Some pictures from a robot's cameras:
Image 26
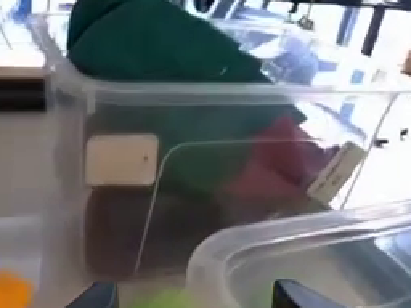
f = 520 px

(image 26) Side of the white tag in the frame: left.
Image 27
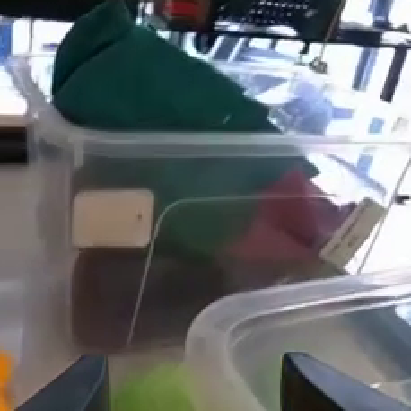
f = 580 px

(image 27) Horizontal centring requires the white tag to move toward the right.
